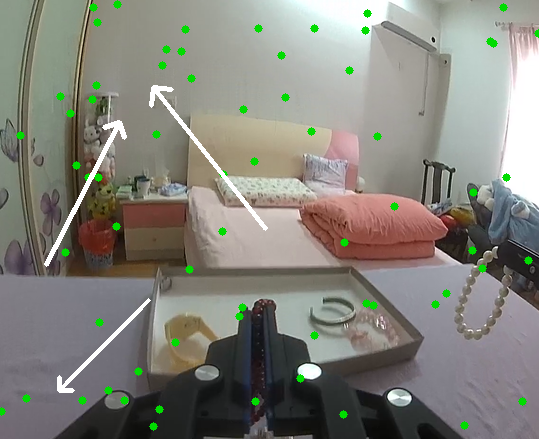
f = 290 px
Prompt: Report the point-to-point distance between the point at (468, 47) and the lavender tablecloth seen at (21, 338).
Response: 372cm

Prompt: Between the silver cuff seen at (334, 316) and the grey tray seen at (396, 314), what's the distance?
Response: 9cm

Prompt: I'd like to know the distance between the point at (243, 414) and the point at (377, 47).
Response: 305cm

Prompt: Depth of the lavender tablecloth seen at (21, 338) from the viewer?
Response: 24cm

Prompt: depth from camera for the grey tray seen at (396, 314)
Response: 37cm

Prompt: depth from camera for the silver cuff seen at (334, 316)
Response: 40cm

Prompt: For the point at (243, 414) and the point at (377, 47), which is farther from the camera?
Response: the point at (377, 47)

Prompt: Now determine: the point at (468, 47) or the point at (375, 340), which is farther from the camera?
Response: the point at (468, 47)

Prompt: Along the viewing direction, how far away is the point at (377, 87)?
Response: 247cm

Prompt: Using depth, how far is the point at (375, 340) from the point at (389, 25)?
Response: 290cm

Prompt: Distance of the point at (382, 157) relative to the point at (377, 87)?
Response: 71cm

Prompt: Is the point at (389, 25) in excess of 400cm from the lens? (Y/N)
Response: N

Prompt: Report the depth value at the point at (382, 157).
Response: 272cm

